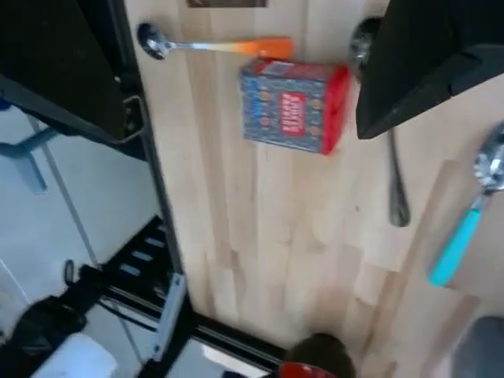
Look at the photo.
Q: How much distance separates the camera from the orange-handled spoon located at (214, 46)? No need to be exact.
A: Around 0.30 meters.
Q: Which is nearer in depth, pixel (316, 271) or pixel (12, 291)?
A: Pretty sure it's pixel (316, 271).
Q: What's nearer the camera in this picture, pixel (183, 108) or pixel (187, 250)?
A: Pixel (183, 108).
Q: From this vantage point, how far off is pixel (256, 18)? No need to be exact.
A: Close to 0.28 meters.
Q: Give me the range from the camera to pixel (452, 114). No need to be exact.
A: Close to 0.26 meters.
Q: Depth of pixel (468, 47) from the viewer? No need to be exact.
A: 0.05 meters, roughly.
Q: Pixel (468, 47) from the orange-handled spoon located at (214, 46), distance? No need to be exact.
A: ~0.28 meters
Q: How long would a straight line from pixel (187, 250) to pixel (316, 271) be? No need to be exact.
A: Estimated: 0.21 meters.
